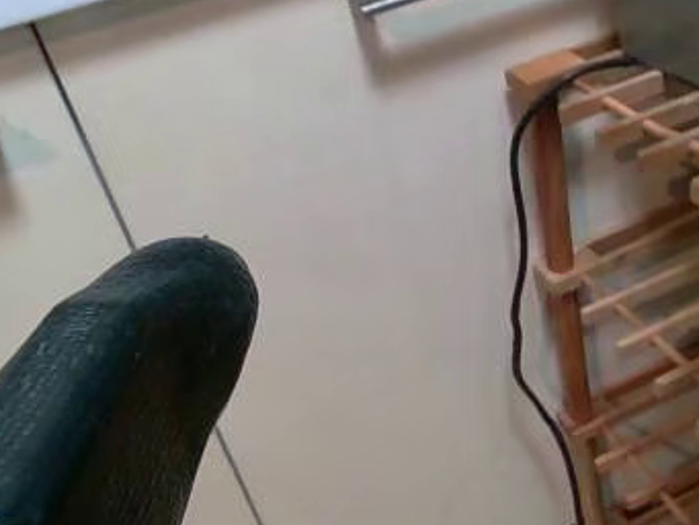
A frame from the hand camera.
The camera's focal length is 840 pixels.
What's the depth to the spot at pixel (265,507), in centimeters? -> It's about 73.8 centimeters away.
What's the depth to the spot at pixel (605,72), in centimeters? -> It's about 57.2 centimeters away.
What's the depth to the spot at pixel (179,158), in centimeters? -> It's about 56.0 centimeters away.
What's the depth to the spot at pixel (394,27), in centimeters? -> It's about 55.8 centimeters away.
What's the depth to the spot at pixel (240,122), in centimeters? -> It's about 56.0 centimeters away.
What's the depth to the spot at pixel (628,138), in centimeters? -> It's about 51.0 centimeters away.
